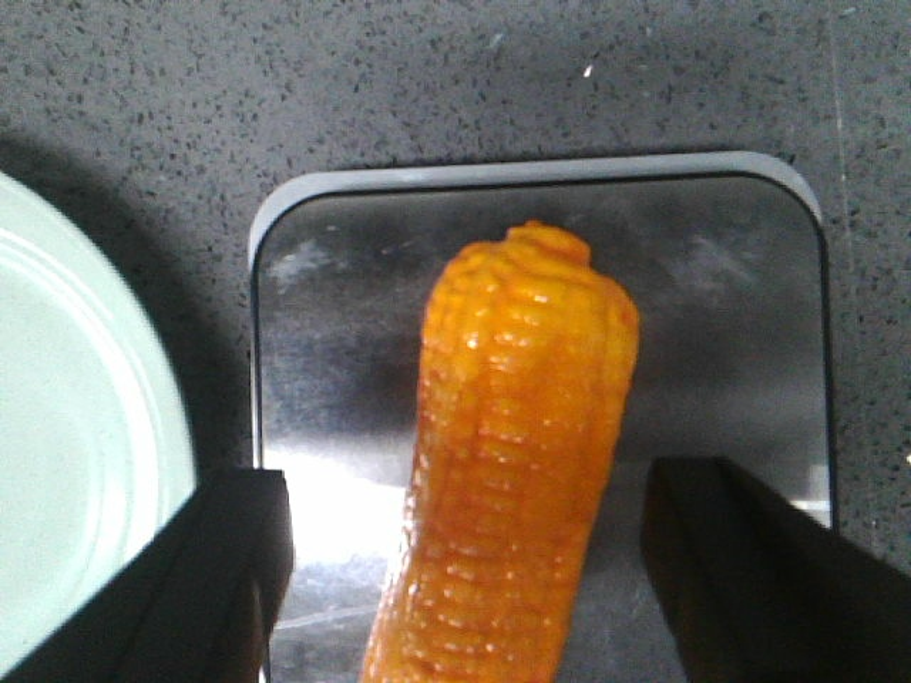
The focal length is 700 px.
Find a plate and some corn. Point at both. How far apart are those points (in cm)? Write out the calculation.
Plate: pixel (96, 477), depth ≈ 20.2 cm
Corn: pixel (530, 340), depth ≈ 12.6 cm
Gap in the image plane ≈ 12.3 cm
Depth gap = 20.2 - 12.6 = 7.6 cm
Total distance = sqrt(gap in the image plane^2 + depth gap^2) = sqrt(12.3^2 + 7.6^2) = 14.5 cm
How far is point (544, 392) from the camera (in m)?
0.127
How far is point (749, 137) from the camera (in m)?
0.203
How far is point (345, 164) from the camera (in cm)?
20.8
